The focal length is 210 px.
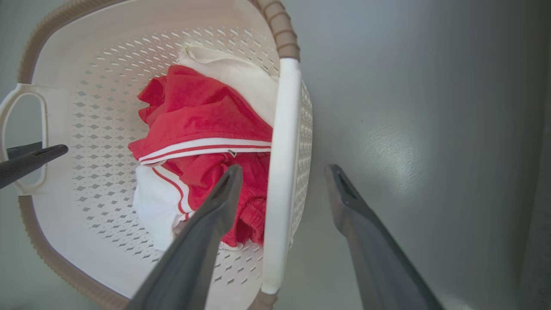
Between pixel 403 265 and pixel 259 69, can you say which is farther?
pixel 259 69

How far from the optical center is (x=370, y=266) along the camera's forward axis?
0.208 feet

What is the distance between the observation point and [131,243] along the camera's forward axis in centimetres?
21.1

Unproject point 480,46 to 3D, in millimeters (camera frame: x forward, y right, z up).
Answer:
(176, 179, 94)

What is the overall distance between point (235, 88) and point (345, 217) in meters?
0.167

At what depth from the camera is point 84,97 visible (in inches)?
8.67

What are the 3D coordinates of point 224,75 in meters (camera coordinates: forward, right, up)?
(0.206, -0.050, 0.076)

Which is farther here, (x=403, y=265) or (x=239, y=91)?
(x=239, y=91)

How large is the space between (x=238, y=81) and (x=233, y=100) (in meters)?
0.020

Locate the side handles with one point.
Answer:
(285, 120)

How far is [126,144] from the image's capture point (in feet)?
0.848

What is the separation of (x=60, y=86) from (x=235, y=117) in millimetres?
181

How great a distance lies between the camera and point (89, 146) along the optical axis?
23.0 cm

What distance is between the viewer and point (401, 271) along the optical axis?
5.8 cm

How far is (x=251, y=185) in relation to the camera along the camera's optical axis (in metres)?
0.192

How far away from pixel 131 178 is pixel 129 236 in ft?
0.245

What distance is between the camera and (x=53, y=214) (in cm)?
18.9
